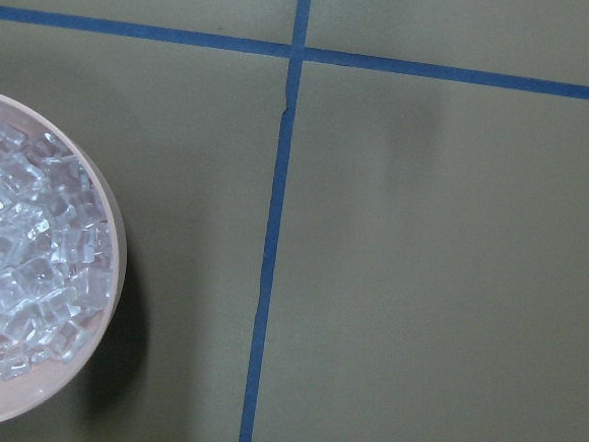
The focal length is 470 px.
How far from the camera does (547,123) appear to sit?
14.59 inches

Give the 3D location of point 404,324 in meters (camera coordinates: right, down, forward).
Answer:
(0.088, 0.083, 0.376)

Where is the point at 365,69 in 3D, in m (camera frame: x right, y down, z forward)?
(0.055, -0.117, 0.364)

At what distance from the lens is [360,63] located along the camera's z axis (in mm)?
364

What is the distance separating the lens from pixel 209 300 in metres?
0.37

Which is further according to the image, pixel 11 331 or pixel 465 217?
pixel 465 217

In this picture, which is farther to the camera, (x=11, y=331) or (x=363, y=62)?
(x=363, y=62)

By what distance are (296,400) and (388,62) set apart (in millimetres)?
277

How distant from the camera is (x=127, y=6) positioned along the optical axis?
35.7 cm

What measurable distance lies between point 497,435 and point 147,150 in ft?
1.18

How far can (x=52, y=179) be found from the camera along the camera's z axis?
1.014ft

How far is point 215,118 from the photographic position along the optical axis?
363 millimetres

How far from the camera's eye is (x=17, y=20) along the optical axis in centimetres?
35.5

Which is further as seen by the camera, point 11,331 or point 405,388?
point 405,388

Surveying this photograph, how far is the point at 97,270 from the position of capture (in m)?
0.31

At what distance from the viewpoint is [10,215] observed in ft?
1.01

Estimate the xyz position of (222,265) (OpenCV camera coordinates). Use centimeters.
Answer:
(-5.6, 3.5, 36.9)

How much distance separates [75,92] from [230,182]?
137 mm

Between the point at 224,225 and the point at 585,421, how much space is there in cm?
33.4

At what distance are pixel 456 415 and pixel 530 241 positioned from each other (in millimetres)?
152

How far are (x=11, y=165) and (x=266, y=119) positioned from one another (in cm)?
18.0
